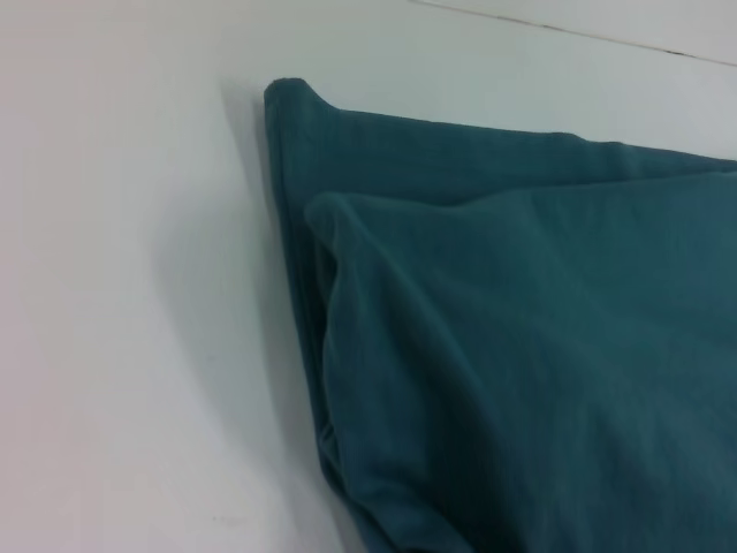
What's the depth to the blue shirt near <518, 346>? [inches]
Roughly 8.4 inches

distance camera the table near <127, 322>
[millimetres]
Roughly 206 millimetres

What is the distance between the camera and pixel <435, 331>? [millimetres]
Roughly 200 millimetres

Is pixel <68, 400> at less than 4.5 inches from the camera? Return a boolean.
False

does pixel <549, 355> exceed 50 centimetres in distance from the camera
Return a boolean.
False

